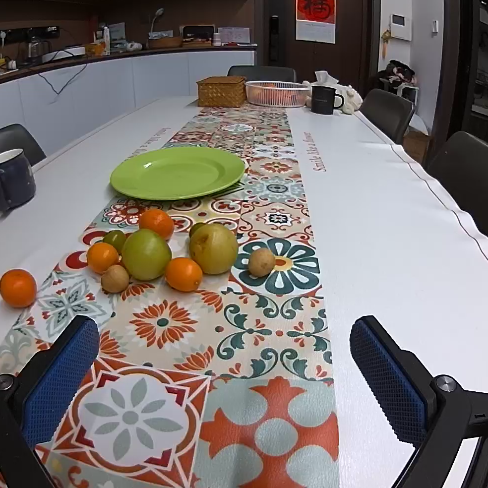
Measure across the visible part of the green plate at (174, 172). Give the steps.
True span ≈ 21.7 cm
Edge pixels: (110, 178), (244, 167)
Span in pixels = √((244 - 110)² + (178 - 167)²) = 134 px
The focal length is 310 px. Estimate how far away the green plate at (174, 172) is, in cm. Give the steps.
Distance from the camera = focal length · true span / span in pixels = 310 · 21.7 / 134 = 50.2 cm
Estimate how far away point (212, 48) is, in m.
1.866
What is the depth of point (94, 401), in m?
0.180
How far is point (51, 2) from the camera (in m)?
1.395
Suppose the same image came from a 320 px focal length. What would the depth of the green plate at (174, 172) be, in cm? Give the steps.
Distance from the camera = focal length · true span / span in pixels = 320 · 21.7 / 134 = 51.8 cm
